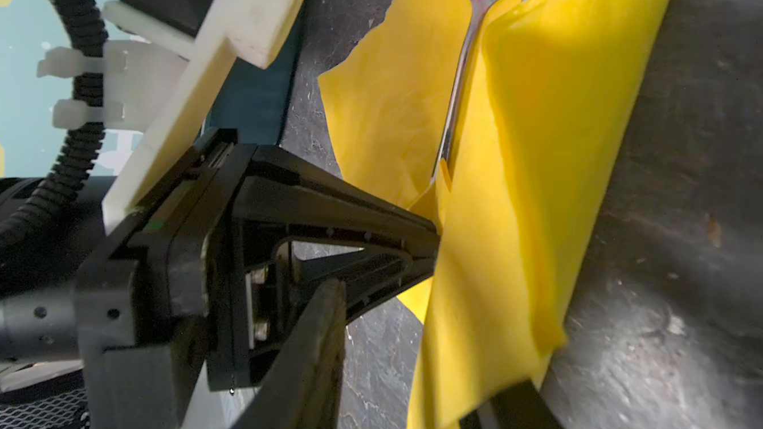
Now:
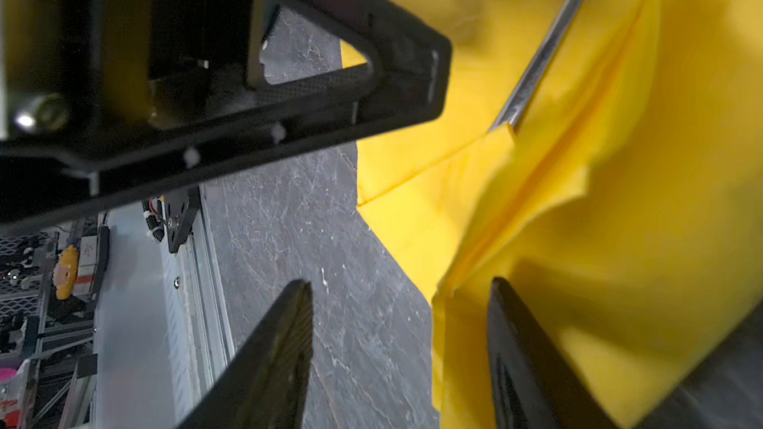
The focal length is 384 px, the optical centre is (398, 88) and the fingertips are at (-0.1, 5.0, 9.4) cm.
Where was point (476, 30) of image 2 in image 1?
[414, 101]
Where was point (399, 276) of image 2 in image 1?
[399, 308]
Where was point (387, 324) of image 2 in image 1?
[397, 353]
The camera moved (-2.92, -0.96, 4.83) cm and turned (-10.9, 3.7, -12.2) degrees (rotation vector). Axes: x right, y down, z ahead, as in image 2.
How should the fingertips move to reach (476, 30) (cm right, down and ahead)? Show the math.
Same point in image 1: (414, 101)
Lens distortion: small
With the camera's turn undone = (414, 101) rotated by (10.9, -3.7, 12.2) degrees = (394, 28)
Disparity in x = 394 − 476 = -82 px
Pixels from centre = 394 − 398 = -4 px
Depth = (focal length × move right − pixels from centre × move ahead) ÷ disparity = (384 × (-2.92) − (-4) × 4.83) ÷ (-82) = (-1121.28 − (-19.32)) ÷ (-82) = -1101.96 ÷ (-82) = 13.4 cm
Right of the camera = (x − centre x) × depth ÷ focal length = (476 − 398) × 13.4 ÷ 384 = 2.7 cm
Down from the camera = (y − centre y) × depth ÷ focal length = (30 − 88) × 13.4 ÷ 384 = -2.0 cm
From the fingertips = (right, down, depth) − fingertips = (2.7, -2.0, 13.4) − (-0.1, 5.0, 9.4) = (2.8, -7.0, 4.0) cm
Would the fingertips close on that exact spot? no
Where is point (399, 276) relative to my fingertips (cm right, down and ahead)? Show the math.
Same point in image 1: (399, 308)
Lens distortion: small
With the camera's turn undone = (399, 308) rotated by (10.9, -3.7, 12.2) degrees = (340, 214)
Disparity in y = 214 − 276 = -62 px
Pixels from centre = 214 − 88 = 126 px
Depth = (focal length × move down − pixels from centre × move ahead) ÷ disparity = (384 × (-0.96) − 126 × 4.83) ÷ (-62) = (-368.64 − 608.58) ÷ (-62) = -977.22 ÷ (-62) = 15.8 cm
Right of the camera ≈ 0.1 cm
Down from the camera ≈ 7.2 cm
From the fingertips = (right, down, depth) − fingertips = (0.1, 7.2, 15.8) − (-0.1, 5.0, 9.4) = (0.2, 2.2, 6.4) cm
Would the fingertips close on that exact spot? no
